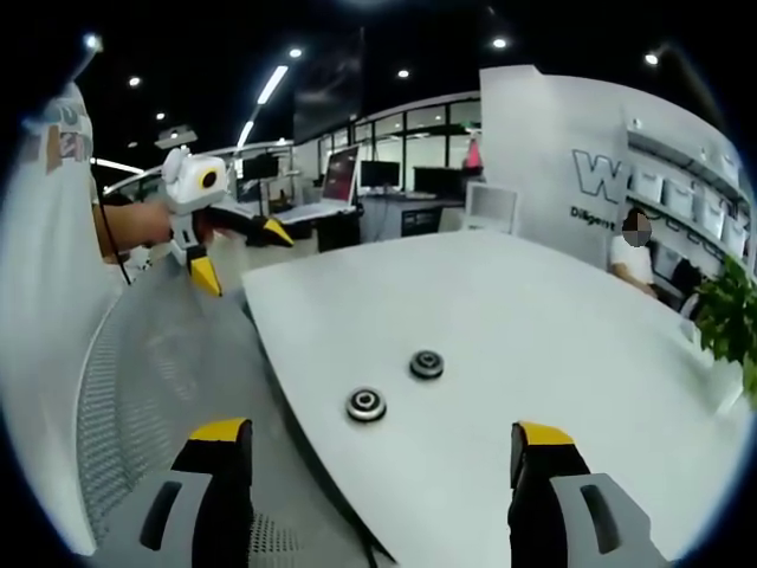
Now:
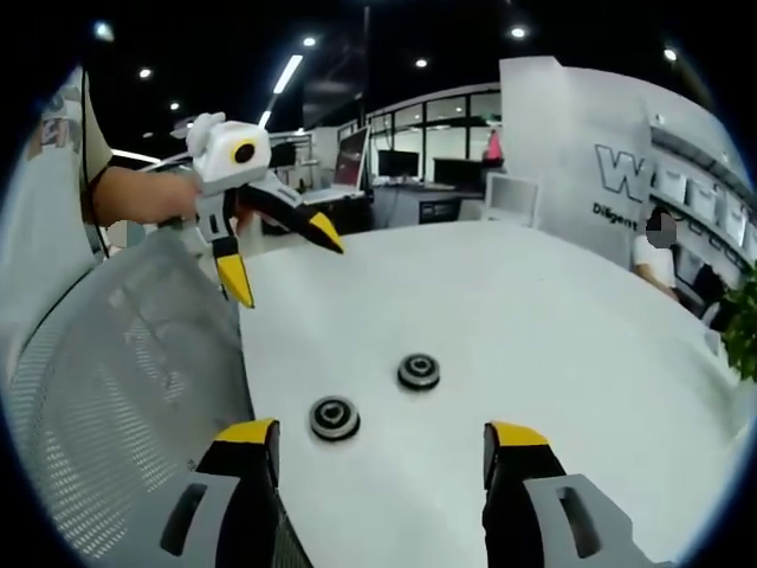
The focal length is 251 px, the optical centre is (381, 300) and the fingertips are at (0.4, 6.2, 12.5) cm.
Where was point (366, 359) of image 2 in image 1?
[375, 355]
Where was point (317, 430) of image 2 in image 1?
[353, 413]
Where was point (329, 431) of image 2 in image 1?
[363, 414]
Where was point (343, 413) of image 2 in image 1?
[374, 400]
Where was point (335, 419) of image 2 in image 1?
[367, 405]
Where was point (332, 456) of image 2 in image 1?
[366, 436]
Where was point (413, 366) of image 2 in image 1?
[422, 360]
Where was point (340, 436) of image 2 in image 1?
[371, 418]
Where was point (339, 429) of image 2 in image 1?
[371, 413]
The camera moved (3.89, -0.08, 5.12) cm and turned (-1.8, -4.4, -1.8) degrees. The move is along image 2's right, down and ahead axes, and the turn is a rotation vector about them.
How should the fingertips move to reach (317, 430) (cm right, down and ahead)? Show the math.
Same point in image 1: (353, 413)
Lens distortion: too large to triangulate
Depth ≈ 18.1 cm
Right of the camera ≈ -5.2 cm
Down from the camera ≈ 10.6 cm
From the fingertips = (right, down, depth) - fingertips = (-5.2, 10.6, 18.1) - (0.4, 6.2, 12.5) = (-5.6, 4.4, 5.6) cm
Would closing now pinch that exact spot? no
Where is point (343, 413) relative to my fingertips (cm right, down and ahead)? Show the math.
Same point in image 1: (374, 400)
Lens distortion: small
With the camera's turn undone = (374, 400) rotated by (1.8, 4.4, 1.8) degrees = (390, 391)
Disparity in x = 390 - 343 = 47 px
Pixels from centre = 390 - 381 = 9 px
Depth = (focal length × move right - pixels from centre × move ahead) / disparity = (251 × 3.89 - 9 × 5.12) / 47 = (976.39 - 46.08) / 47 = 930.31 / 47 = 19.8 cm
Right of the camera ≈ -3.3 cm
Down from the camera ≈ 9.7 cm
From the fingertips = (right, down, depth) - fingertips = (-3.3, 9.7, 19.8) - (0.4, 6.2, 12.5) = (-3.7, 3.5, 7.3) cm
Would closing now pinch that exact spot? no
